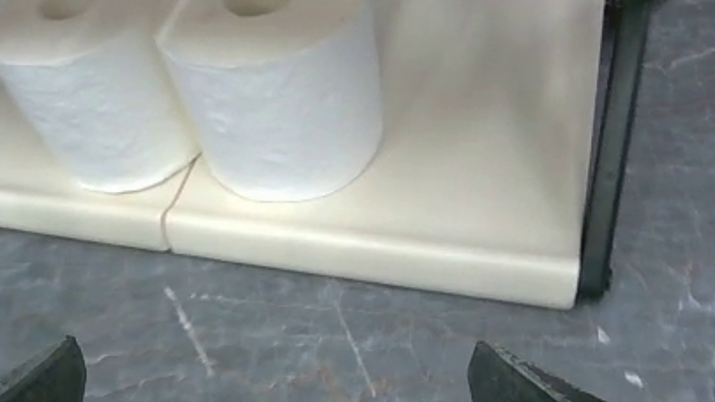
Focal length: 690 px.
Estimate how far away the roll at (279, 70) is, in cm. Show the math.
Physical span ≈ 10.2 cm
Endpoints: (173, 79), (377, 62)
Span in pixels = √((377 - 173)² + (79 - 62)²) = 205 px
Depth = focal length · physical span / span in pixels = 690 · 10.2 / 205 = 34.3 cm
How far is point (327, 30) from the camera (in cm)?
31.5
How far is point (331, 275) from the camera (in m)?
0.388
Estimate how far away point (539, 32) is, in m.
0.432
